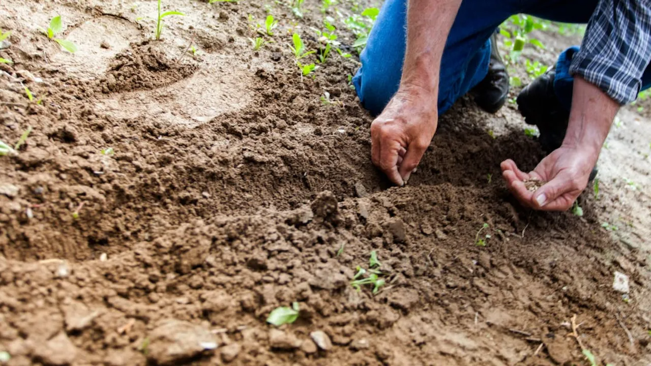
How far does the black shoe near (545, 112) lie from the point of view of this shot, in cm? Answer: 115 cm.
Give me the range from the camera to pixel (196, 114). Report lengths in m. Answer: 0.90 m.
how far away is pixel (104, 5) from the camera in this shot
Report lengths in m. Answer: 1.03 m.
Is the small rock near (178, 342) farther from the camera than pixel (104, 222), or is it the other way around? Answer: Pixel (104, 222).
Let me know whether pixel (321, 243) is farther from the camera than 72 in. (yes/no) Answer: No.
